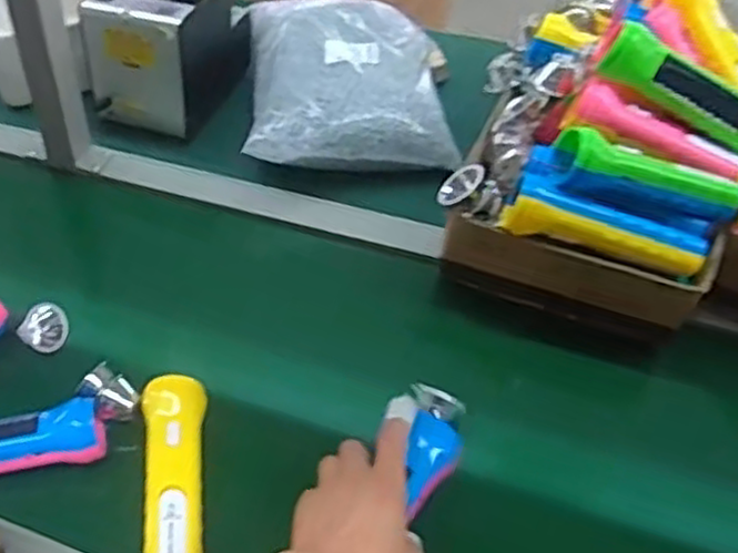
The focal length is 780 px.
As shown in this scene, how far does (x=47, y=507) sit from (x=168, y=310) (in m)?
0.399

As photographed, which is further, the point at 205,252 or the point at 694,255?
the point at 205,252

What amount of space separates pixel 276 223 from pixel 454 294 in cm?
23.6

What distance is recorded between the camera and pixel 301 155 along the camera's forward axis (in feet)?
2.670

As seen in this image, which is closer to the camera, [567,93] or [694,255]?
[694,255]

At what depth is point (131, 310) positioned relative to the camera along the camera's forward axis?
0.973 meters

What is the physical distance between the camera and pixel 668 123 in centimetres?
75.9

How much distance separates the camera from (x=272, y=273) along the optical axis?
94.6cm

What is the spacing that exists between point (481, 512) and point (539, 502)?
68 millimetres

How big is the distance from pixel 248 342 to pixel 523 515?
1.228ft

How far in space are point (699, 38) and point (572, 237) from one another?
0.246 m

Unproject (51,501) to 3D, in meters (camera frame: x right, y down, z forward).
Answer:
(-0.264, 0.188, 0.608)

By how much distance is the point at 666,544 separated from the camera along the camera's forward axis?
2.578 ft

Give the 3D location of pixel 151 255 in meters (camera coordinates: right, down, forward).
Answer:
(-0.273, -0.027, 0.949)

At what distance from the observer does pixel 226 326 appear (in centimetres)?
97.8

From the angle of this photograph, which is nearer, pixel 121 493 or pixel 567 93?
pixel 121 493

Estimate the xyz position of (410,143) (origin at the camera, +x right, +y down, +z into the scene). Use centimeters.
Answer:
(3.6, -13.7, 84.5)

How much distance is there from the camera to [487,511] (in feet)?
2.994

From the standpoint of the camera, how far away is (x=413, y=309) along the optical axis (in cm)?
88.4

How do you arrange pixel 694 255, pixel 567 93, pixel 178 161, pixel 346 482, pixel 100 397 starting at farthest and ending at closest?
pixel 178 161 > pixel 567 93 > pixel 694 255 > pixel 100 397 > pixel 346 482

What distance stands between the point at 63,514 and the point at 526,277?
18.02 inches

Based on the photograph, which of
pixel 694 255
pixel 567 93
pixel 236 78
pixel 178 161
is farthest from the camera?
pixel 236 78

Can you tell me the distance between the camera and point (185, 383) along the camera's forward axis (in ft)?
2.033
